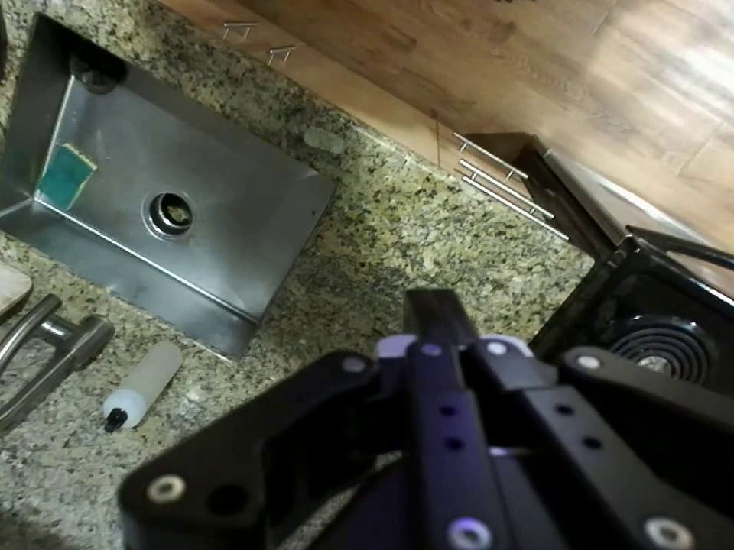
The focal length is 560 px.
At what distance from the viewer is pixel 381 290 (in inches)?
36.15

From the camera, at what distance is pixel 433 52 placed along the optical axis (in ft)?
5.09

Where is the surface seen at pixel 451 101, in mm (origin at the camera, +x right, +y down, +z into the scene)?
(236, -488, 1597)

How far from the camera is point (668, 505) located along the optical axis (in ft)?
0.25

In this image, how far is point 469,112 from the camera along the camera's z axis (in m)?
1.60

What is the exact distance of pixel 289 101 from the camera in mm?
812

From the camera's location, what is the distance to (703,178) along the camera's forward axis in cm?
162.3

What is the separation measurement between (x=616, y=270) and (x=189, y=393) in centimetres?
75.1

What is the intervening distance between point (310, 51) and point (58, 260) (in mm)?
744

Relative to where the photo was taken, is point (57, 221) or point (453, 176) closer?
point (453, 176)

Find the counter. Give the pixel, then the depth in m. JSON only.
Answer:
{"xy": [423, 236], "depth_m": 0.875}

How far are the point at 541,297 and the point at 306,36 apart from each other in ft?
3.50

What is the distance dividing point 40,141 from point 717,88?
161.6cm

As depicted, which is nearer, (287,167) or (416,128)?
(287,167)

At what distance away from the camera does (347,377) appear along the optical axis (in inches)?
4.53

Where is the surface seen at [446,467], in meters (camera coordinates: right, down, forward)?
(0.012, 0.028, 0.083)

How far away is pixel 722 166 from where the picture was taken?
5.266 ft
